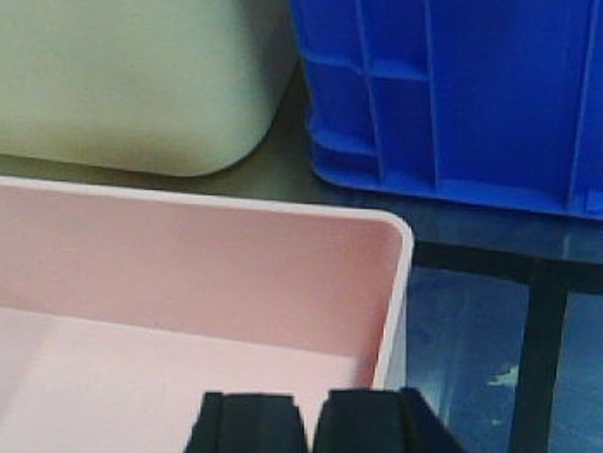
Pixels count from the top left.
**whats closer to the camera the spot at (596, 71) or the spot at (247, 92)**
The spot at (596, 71).

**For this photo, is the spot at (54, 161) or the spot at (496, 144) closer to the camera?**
The spot at (496, 144).

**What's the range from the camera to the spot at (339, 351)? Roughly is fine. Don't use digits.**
Fifteen inches.

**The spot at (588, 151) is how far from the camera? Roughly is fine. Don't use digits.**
Sixteen inches.

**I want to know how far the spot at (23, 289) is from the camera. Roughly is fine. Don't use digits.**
Seventeen inches.

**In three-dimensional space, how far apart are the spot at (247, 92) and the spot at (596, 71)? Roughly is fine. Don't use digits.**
Seven inches.

